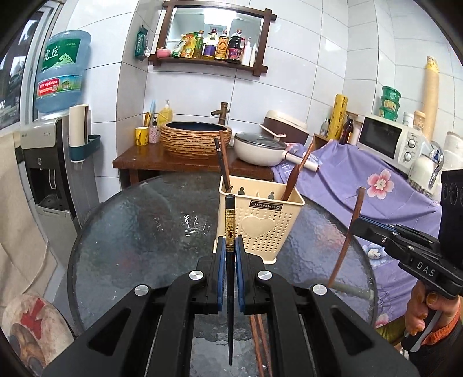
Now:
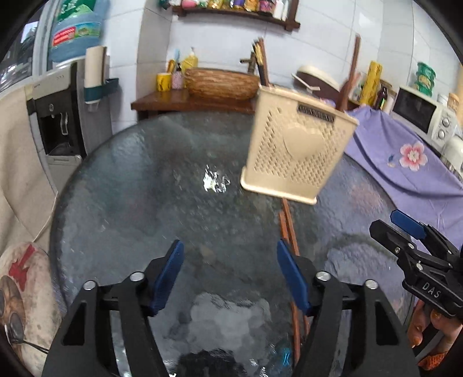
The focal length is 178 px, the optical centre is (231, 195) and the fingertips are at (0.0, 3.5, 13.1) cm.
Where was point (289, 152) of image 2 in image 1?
[247, 234]
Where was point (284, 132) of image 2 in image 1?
[241, 221]
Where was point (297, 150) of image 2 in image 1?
[253, 232]
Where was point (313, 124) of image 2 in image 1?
[264, 212]
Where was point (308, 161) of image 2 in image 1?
[264, 238]
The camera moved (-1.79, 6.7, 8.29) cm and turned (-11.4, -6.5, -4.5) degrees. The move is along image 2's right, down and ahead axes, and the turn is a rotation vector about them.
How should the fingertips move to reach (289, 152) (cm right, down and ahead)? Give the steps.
Same point in image 1: (247, 234)
Lens distortion: too large to triangulate
Depth by eye ≈ 22.5 cm
Right of the camera ≈ 7.8 cm
Down from the camera ≈ -5.7 cm
Offset = (right, down, depth) − fingertips = (7.8, -5.7, 22.5) − (0.0, 3.5, 13.1) = (7.8, -9.2, 9.4) cm
Between the fingers? no
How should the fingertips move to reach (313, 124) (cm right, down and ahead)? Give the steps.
Same point in image 1: (264, 212)
Lens distortion: too large to triangulate
Depth by eye ≈ 19.2 cm
Right of the camera ≈ 10.3 cm
Down from the camera ≈ -8.8 cm
Offset = (right, down, depth) − fingertips = (10.3, -8.8, 19.2) − (0.0, 3.5, 13.1) = (10.3, -12.3, 6.1) cm
Between the fingers? no
